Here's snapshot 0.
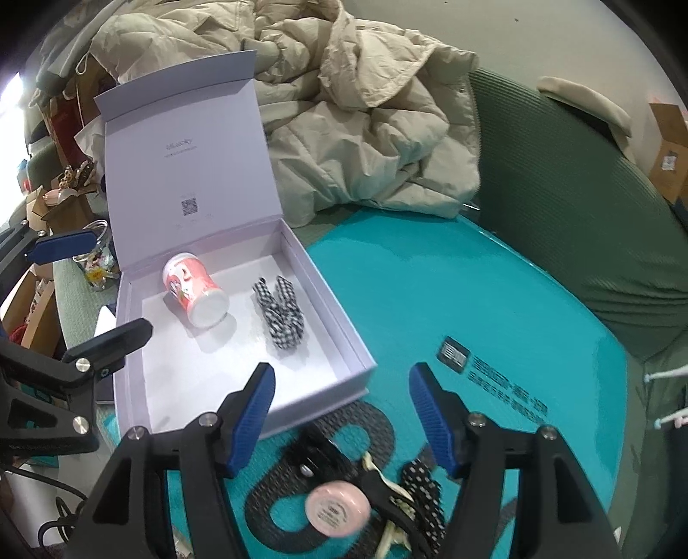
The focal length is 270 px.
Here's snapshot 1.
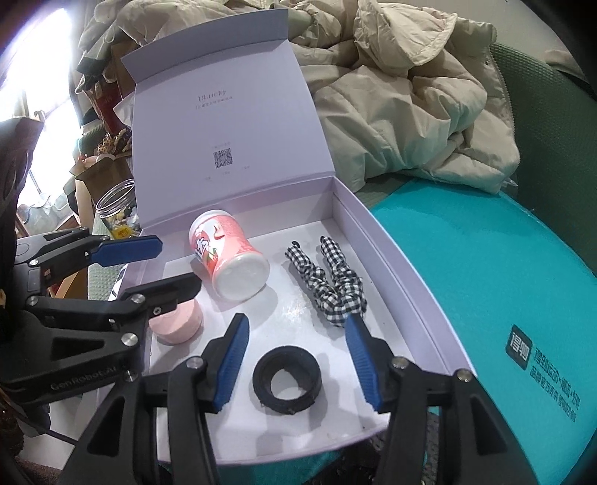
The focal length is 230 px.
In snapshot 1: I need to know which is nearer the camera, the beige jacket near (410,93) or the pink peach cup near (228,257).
The pink peach cup is closest.
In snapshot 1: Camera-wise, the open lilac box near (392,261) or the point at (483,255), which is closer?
Going with the open lilac box near (392,261).
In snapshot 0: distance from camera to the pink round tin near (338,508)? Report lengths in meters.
The camera is 0.154 m from the pink round tin near (338,508).
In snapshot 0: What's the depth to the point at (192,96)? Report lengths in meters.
I'd say 0.235 m.
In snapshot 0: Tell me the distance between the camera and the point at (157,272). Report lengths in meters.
It's 0.272 m away.
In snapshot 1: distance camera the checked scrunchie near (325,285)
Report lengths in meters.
Around 0.173 m.
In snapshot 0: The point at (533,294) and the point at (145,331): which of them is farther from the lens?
Looks like the point at (533,294).
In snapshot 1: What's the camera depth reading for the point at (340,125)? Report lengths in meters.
I'd say 0.259 m.
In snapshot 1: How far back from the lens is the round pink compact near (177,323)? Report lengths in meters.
Somewhere near 0.164 m.
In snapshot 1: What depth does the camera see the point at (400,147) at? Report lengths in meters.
Around 0.261 m.
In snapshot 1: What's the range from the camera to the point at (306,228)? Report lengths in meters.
It's 0.260 m away.
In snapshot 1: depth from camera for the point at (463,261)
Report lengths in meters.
It's about 0.207 m away.
